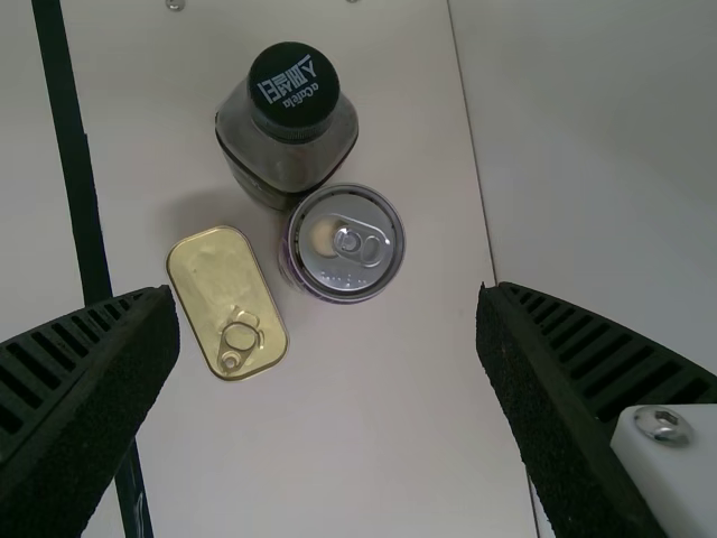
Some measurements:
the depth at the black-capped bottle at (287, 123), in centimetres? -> About 18.5 centimetres.
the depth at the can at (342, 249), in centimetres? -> About 20.2 centimetres.
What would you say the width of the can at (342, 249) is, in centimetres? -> That'd be about 5.5 centimetres.
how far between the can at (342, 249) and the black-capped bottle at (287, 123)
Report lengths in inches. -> About 2.3 inches.
